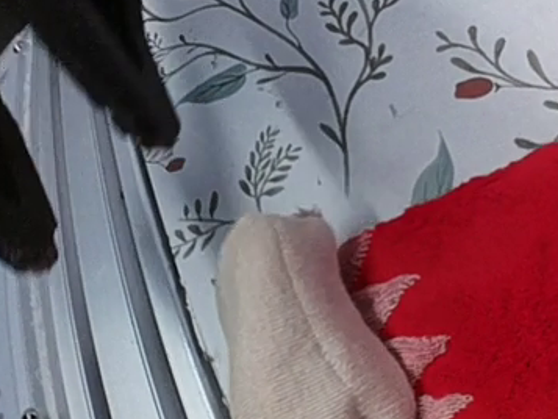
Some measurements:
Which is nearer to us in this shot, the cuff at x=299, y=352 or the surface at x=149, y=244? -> The cuff at x=299, y=352.
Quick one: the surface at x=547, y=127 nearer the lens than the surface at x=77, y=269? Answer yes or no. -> Yes.
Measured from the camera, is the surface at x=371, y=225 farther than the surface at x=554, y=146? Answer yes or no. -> Yes.
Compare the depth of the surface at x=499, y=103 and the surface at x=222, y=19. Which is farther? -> The surface at x=222, y=19.
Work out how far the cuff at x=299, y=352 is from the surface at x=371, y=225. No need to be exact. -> About 5cm.
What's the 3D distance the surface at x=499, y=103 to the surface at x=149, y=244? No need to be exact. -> About 12cm.
